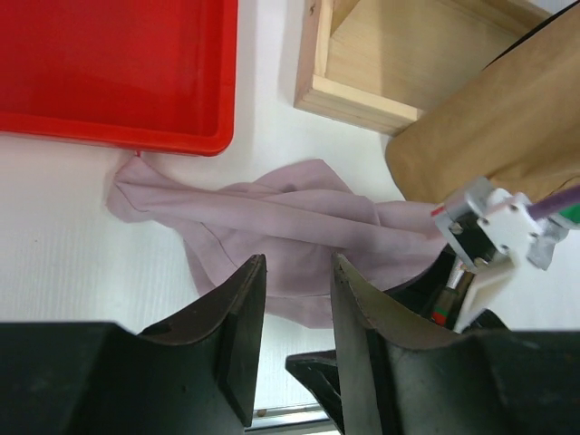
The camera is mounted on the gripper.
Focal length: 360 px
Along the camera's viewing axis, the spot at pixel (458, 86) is 20 inches out.
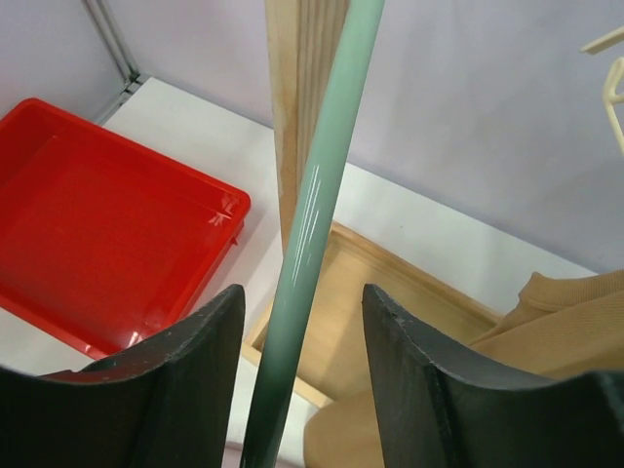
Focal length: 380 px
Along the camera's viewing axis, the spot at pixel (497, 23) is 16 inches out.
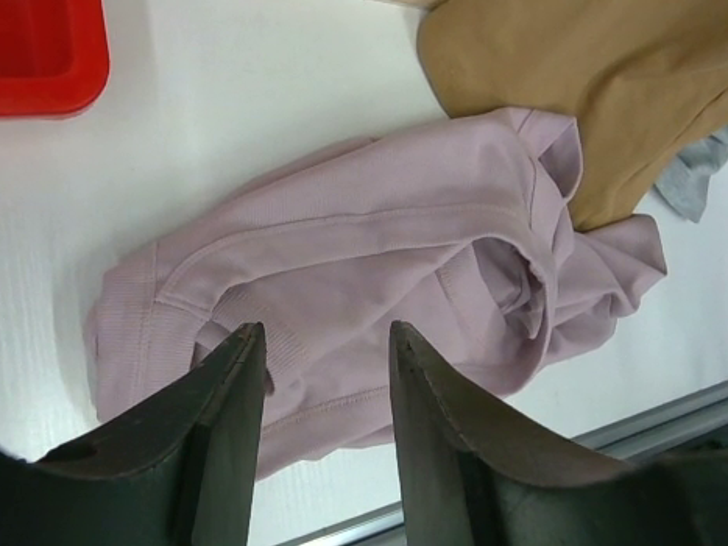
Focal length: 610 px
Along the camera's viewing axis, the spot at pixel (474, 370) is 15 inches out.
